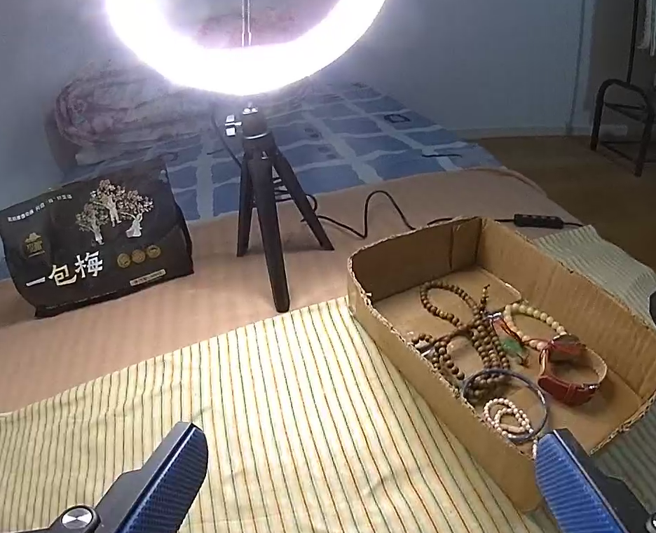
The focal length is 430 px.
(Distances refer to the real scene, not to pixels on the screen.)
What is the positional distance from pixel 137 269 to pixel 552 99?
207.0 centimetres

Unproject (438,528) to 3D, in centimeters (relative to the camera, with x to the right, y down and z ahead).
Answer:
(6.8, 16.6, 23.1)

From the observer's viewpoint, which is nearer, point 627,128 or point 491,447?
point 491,447

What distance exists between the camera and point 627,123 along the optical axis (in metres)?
1.94

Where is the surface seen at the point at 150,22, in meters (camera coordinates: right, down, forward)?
(-0.162, -0.221, 0.319)

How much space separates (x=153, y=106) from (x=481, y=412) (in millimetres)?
1093

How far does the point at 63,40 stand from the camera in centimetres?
99.8

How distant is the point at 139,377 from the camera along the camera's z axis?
14.55 inches

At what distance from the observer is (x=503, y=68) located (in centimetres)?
171.2

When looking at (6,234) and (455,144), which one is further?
(455,144)

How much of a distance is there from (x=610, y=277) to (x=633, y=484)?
26.0 centimetres

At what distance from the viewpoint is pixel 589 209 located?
49.76 inches

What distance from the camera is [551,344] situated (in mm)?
314

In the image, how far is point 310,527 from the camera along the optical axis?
0.24 metres

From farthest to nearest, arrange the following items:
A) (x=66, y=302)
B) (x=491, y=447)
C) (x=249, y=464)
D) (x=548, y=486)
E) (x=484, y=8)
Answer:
(x=484, y=8) > (x=66, y=302) > (x=249, y=464) > (x=491, y=447) > (x=548, y=486)

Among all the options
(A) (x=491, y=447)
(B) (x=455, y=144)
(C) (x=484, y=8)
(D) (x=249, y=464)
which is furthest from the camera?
(C) (x=484, y=8)

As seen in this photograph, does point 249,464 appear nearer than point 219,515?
No

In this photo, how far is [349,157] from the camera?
2.695 feet

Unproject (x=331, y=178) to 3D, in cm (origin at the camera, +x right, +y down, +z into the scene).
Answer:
(0.4, -15.2, 74.0)

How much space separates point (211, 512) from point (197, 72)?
356 millimetres

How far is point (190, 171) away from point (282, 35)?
56.5 centimetres

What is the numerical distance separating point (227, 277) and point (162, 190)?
12.8cm

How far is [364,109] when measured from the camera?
1177 millimetres
